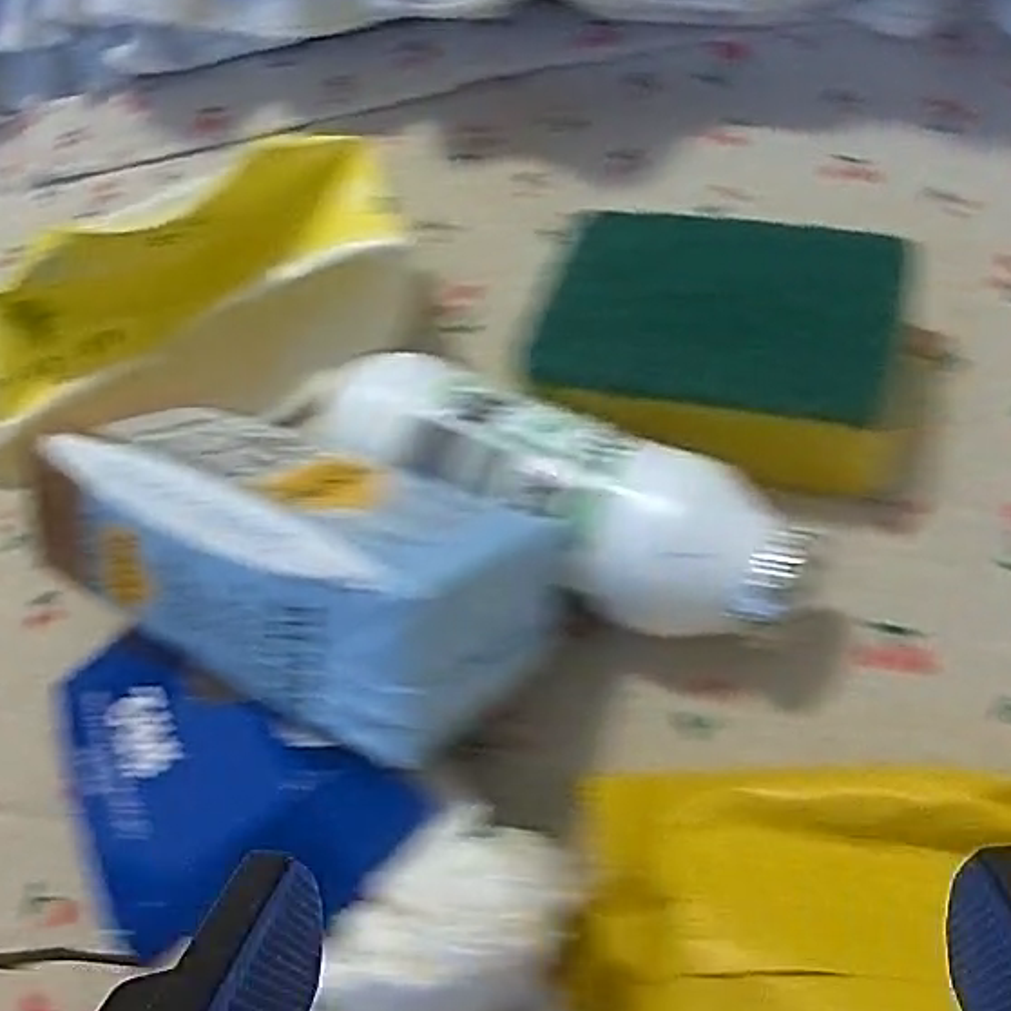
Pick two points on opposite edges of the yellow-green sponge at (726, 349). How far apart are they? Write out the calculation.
Physical size: about 8.4 cm
Opposite edges: (531, 328), (895, 368)
Size in pixels = sqrt((895 - 531)^2 + (368 - 328)^2) = 366 px
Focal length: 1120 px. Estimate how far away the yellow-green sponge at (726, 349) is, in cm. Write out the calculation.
Depth = focal length * physical size / size in pixels = 1120 * 8.4 / 366 = 25.7 cm
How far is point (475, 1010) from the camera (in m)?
0.162
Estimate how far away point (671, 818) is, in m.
0.206
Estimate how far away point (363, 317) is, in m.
0.284
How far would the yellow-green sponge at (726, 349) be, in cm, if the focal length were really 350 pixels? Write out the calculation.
Depth = focal length * physical size / size in pixels = 350 * 8.4 / 366 = 8.0 cm
